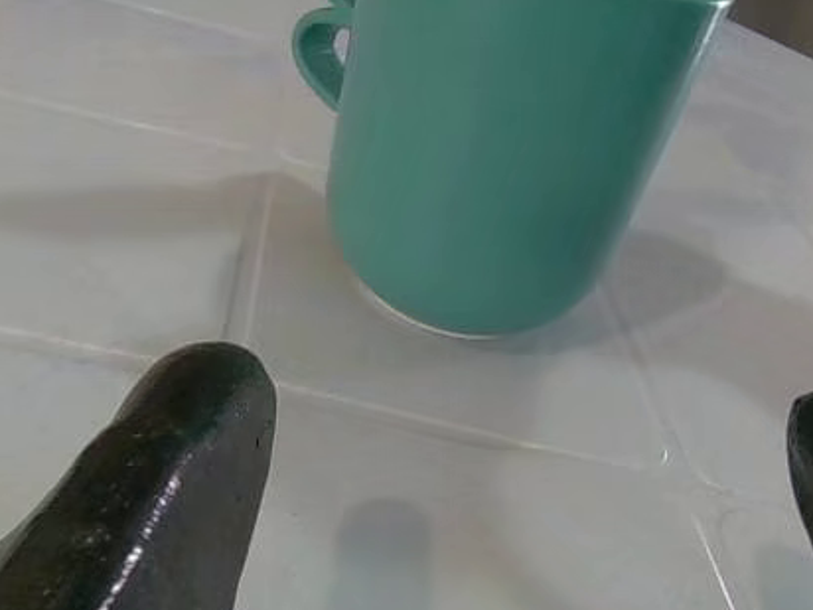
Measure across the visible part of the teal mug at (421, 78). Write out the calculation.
Physical size ~ 10.0 cm
Edges: (299, 23), (646, 181)
Apparent size = sqrt((646 - 299)**2 + (181 - 23)**2) = 381 px
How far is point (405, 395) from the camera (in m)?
0.186
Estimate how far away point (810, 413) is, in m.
0.098
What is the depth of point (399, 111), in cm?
17.3
